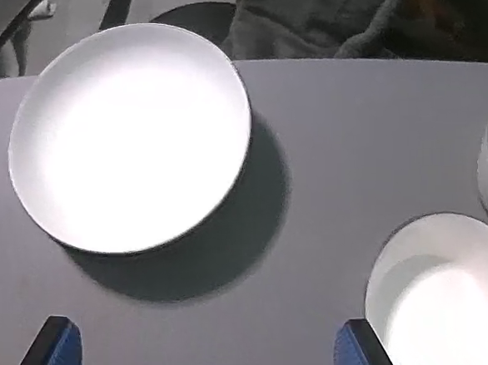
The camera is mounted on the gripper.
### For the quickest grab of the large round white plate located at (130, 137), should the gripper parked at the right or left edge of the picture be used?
Left.

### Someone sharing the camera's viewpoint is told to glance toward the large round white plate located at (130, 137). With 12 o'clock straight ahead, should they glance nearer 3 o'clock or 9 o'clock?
9 o'clock.

